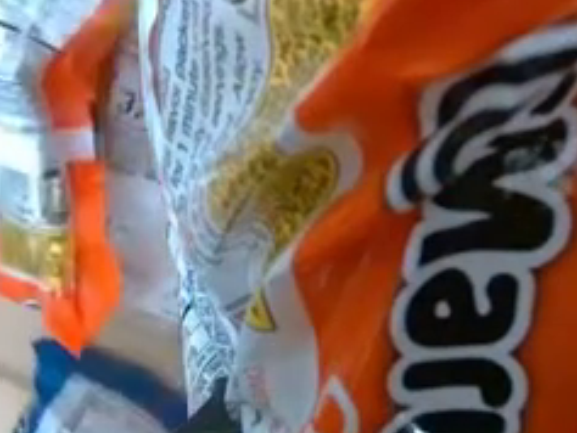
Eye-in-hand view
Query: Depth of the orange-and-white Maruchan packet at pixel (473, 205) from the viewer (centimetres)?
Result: Roughly 5.9 centimetres.
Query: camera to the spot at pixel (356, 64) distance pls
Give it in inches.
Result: Depth: 2.3 inches.
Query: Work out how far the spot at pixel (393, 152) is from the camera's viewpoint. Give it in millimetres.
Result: The depth is 59 millimetres.
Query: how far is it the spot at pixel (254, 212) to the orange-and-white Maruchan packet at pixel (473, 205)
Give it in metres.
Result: Close to 0.018 metres.
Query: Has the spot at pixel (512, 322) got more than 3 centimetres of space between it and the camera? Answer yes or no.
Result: yes
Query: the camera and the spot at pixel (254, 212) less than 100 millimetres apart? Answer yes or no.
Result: yes
